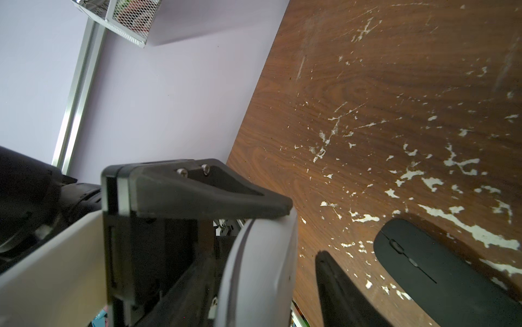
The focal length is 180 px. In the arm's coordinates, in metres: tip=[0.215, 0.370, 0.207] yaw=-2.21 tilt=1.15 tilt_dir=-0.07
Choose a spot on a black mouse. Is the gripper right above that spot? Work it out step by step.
Black mouse: at (452, 292)
Spot straight below the gripper: (388, 256)
Error right in the image ~ 0.043 m
Error up in the image ~ -0.024 m
Image right, in the arm's axes = (cos(yaw), sin(yaw)) = (cos(-2.21), sin(-2.21)) = (-0.597, -0.803)
Image up, in the arm's axes = (-sin(yaw), cos(yaw)) = (0.803, -0.597)
Move = error right * image right + error up * image up = 0.043 * (-0.597, -0.803) + (-0.024) * (0.803, -0.597) = (-0.045, -0.020) m
New position = tip + move = (0.215, 0.370) + (-0.045, -0.020) = (0.170, 0.350) m
Length of the move = sqrt((-0.045)**2 + (-0.020)**2) = 0.049 m
Lined up (within 0.02 m)? 0.049 >= 0.02, so no
